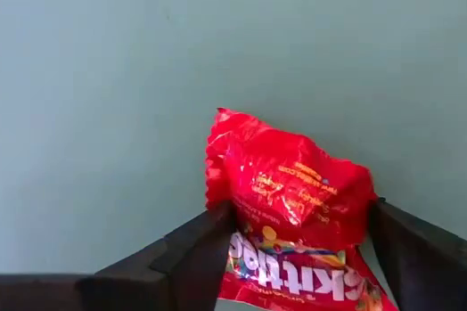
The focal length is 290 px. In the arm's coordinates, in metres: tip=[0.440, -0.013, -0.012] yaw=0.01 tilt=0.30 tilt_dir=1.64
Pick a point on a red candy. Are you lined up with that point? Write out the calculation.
Red candy: at (290, 192)
Spot straight below the gripper: (301, 213)
Offset right in the picture ≈ -0.005 m
Offset up in the picture ≈ 0.011 m
Picture right, in the arm's axes = (cos(yaw), sin(yaw)) = (cos(0.01), sin(0.01)) = (1.000, 0.010)
Picture up, in the arm's axes = (-sin(yaw), cos(yaw)) = (-0.010, 1.000)
Move = offset right · picture right + offset up · picture up = -0.005 · (1.000, 0.010) + 0.011 · (-0.010, 1.000) = (-0.005, 0.011) m
New position = tip + move = (0.440, -0.013) + (-0.005, 0.011) = (0.435, -0.002) m
Distance to move = √((-0.005)² + 0.011²) = 0.012 m
Lined up (within 0.02 m)? 0.012 < 0.02, so yes
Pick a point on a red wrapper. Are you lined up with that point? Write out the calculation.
Red wrapper: at (241, 222)
Spot straight below the gripper: (301, 213)
Offset right in the picture ≈ -0.021 m
Offset up in the picture ≈ 0.000 m
Picture right, in the arm's axes = (cos(yaw), sin(yaw)) = (cos(0.01), sin(0.01)) = (1.000, 0.010)
Picture up, in the arm's axes = (-sin(yaw), cos(yaw)) = (-0.010, 1.000)
Move = offset right · picture right + offset up · picture up = -0.021 · (1.000, 0.010) + 0.000 · (-0.010, 1.000) = (-0.021, 0.000) m
New position = tip + move = (0.440, -0.013) + (-0.021, 0.000) = (0.419, -0.013) m
Distance to move = √((-0.021)² + 0.000²) = 0.021 m
Lined up (within 0.02 m)? 0.021 ≥ 0.02, so no
